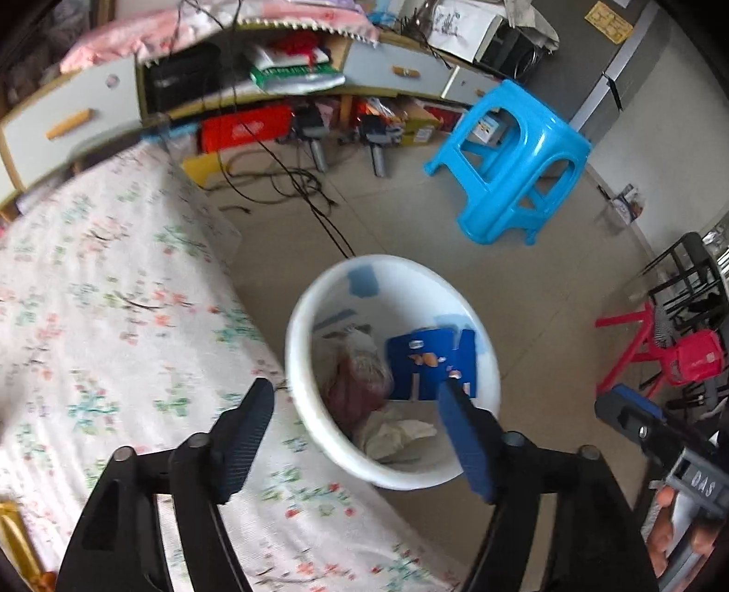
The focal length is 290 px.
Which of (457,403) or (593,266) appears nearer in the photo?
(457,403)

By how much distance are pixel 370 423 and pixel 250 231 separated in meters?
0.520

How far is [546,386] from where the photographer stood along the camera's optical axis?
665 mm

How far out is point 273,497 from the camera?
5.14 inches

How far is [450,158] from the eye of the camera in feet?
2.718

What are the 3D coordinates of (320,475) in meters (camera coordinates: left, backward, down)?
(0.026, -0.146, 0.107)

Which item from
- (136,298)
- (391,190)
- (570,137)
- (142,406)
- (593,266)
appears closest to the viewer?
(142,406)

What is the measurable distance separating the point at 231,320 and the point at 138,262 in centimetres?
9.7

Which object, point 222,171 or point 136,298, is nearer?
point 136,298

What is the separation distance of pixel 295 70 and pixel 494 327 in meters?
0.886

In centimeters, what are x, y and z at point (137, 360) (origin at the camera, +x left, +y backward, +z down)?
(15.1, -14.2, 4.1)

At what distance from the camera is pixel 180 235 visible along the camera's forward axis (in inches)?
7.68

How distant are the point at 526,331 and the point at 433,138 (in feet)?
2.947

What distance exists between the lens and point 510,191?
0.683 m

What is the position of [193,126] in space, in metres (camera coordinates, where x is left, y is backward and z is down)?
(0.453, -0.566, -0.463)

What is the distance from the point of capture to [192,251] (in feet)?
0.635

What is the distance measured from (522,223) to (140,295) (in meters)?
0.982

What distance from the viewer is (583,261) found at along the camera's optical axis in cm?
112.1

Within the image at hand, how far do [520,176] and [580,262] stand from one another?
787 mm

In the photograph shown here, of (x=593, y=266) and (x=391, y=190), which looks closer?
(x=391, y=190)

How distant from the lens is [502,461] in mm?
61

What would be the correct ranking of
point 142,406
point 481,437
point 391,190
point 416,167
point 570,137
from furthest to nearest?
point 416,167, point 391,190, point 570,137, point 142,406, point 481,437

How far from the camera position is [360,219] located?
0.727 m
